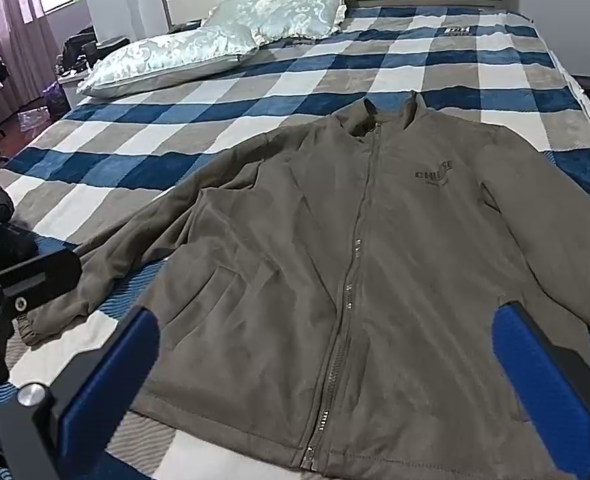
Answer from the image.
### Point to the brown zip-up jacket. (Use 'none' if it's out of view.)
column 365, row 283

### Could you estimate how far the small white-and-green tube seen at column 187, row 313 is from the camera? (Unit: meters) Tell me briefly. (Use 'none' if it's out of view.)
none

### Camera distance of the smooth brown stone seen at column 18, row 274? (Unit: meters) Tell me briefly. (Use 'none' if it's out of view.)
none

